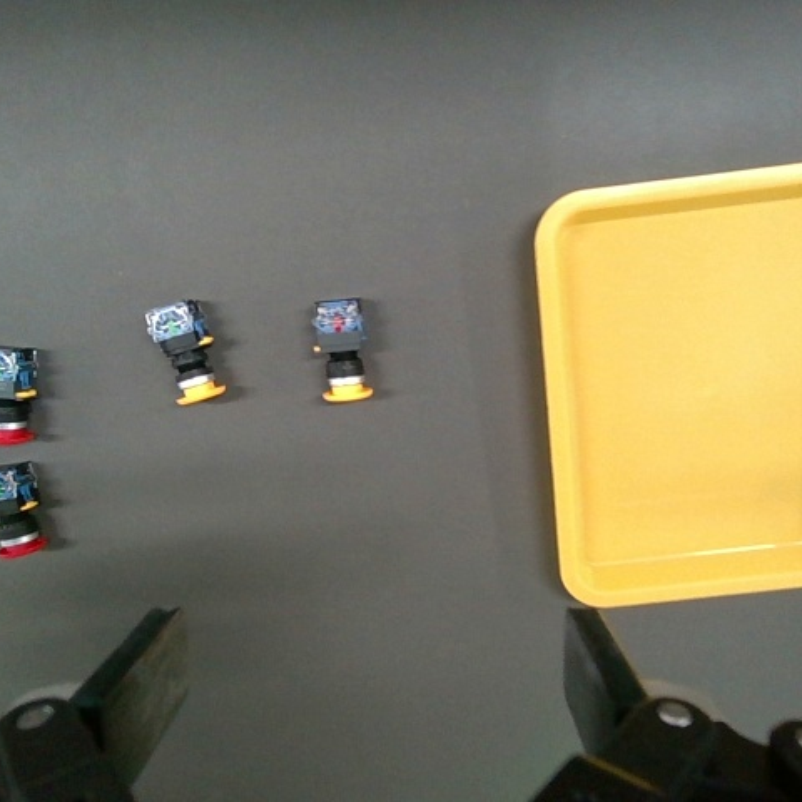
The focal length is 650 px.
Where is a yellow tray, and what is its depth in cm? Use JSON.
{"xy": [722, 309], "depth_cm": 50.5}
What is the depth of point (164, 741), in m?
0.617
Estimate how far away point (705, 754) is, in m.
0.096
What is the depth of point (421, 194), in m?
0.496
